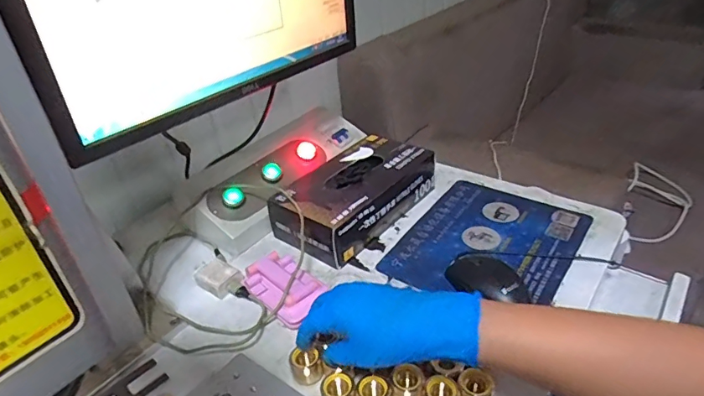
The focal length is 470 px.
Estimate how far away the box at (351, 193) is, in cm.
66.3
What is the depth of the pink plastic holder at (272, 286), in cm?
55.1
